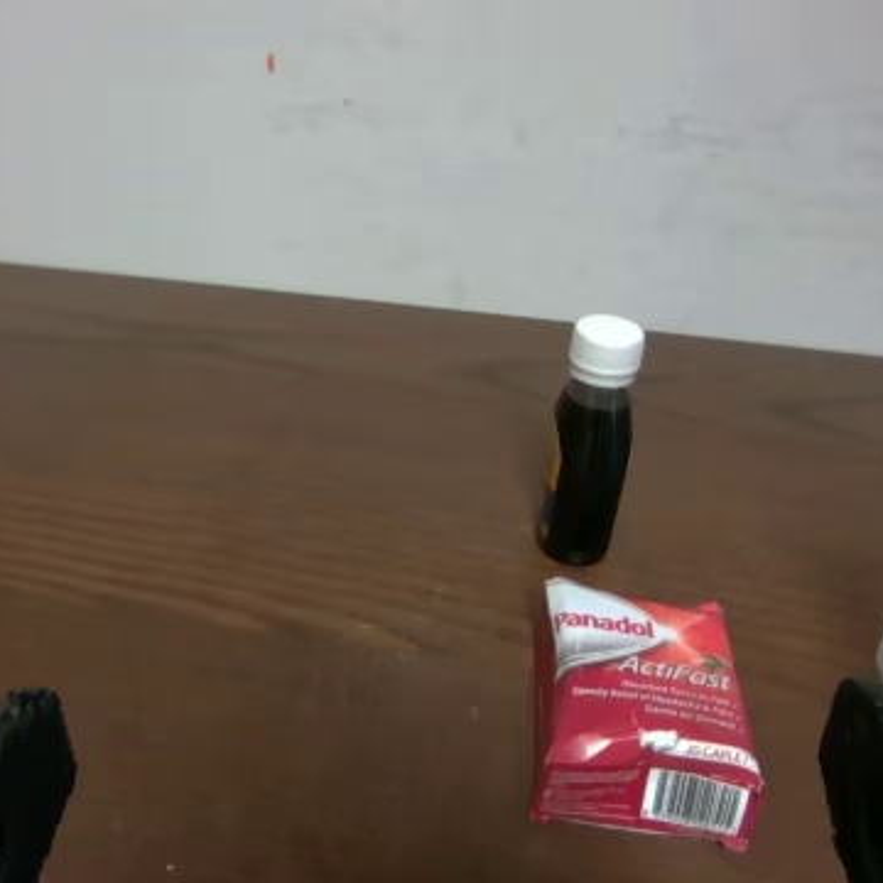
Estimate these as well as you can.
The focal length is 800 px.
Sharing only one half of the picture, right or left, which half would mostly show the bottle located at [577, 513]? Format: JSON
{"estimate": "right"}

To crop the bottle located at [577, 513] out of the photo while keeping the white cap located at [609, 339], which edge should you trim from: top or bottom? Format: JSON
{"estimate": "bottom"}

